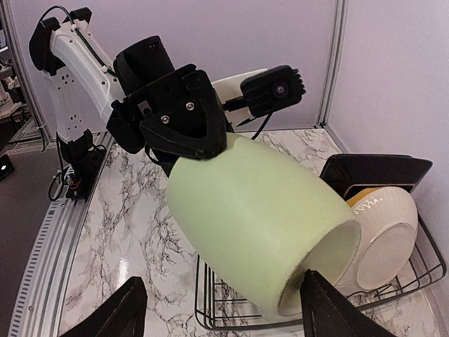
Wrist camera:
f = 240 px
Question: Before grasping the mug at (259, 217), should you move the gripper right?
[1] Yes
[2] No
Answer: [1]

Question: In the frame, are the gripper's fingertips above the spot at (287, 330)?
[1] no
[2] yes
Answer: [2]

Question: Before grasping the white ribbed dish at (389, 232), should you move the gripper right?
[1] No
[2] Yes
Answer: [2]

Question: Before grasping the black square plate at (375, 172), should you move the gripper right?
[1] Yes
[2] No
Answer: [1]

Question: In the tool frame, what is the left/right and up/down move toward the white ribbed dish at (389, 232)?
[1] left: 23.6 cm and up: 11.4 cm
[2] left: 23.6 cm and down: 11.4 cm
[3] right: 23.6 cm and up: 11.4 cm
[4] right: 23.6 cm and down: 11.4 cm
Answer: [4]

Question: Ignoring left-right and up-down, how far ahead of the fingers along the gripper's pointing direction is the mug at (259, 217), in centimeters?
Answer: 1.4 cm

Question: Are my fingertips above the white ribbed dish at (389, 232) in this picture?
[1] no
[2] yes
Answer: [1]

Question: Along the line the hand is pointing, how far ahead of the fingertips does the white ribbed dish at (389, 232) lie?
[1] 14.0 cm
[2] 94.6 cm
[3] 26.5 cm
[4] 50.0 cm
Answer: [1]

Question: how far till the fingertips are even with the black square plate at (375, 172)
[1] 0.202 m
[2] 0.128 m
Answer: [1]

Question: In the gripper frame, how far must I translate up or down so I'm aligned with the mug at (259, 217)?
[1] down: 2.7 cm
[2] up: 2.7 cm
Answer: [2]

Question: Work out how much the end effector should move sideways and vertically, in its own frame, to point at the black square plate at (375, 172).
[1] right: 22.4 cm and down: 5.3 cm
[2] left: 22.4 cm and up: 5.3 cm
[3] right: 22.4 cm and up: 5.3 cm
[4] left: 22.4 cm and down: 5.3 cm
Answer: [1]

